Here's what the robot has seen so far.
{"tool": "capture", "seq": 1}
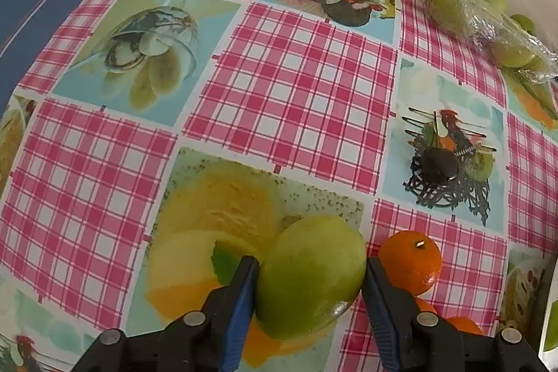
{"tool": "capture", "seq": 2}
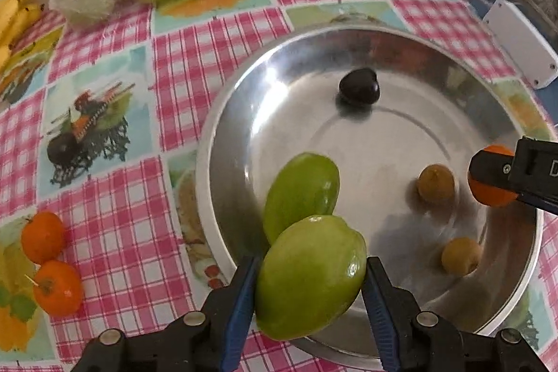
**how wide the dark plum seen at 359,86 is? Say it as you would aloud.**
three centimetres

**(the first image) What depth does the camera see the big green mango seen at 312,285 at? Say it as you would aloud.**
ten centimetres

